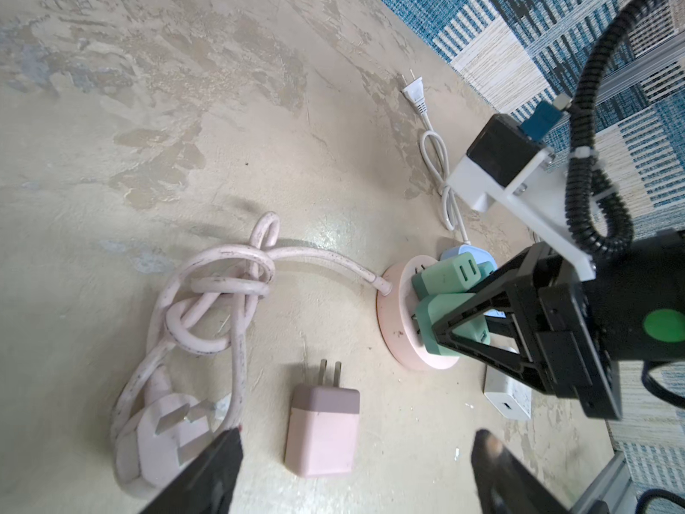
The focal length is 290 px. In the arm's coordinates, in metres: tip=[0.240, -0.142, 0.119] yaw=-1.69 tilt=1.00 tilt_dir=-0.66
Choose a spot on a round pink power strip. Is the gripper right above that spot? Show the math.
Round pink power strip: pixel (394, 306)
Going straight down, the gripper lands at: (240, 391)
Gap right in the picture ~ 0.117 m
Gap up in the picture ~ 0.057 m
Picture right, in the arm's axes = (cos(yaw), sin(yaw)) = (cos(-1.69), sin(-1.69)) = (-0.119, -0.993)
Picture up, in the arm's axes = (-sin(yaw), cos(yaw)) = (0.993, -0.119)
Move = gap right * picture right + gap up * picture up = 0.117 * (-0.119, -0.993) + 0.057 * (0.993, -0.119) = (0.043, -0.123) m
New position = tip + move = (0.240, -0.142) + (0.043, -0.123) = (0.283, -0.265) m
Length of the move = sqrt(0.043**2 + (-0.123)**2) = 0.130 m
Lined up (within 0.02 m)? 0.130 >= 0.02, so no
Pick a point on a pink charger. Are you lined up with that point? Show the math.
Pink charger: pixel (323, 423)
Going straight down, the gripper lands at: (240, 391)
Gap right in the picture ~ 0.043 m
Gap up in the picture ~ -0.018 m
Picture right, in the arm's axes = (cos(yaw), sin(yaw)) = (cos(-1.69), sin(-1.69)) = (-0.119, -0.993)
Picture up, in the arm's axes = (-sin(yaw), cos(yaw)) = (0.993, -0.119)
Move = gap right * picture right + gap up * picture up = 0.043 * (-0.119, -0.993) + (-0.018) * (0.993, -0.119) = (-0.023, -0.041) m
New position = tip + move = (0.240, -0.142) + (-0.023, -0.041) = (0.217, -0.183) m
Length of the move = sqrt((-0.023)**2 + (-0.041)**2) = 0.047 m
Lined up (within 0.02 m)? 0.047 >= 0.02, so no
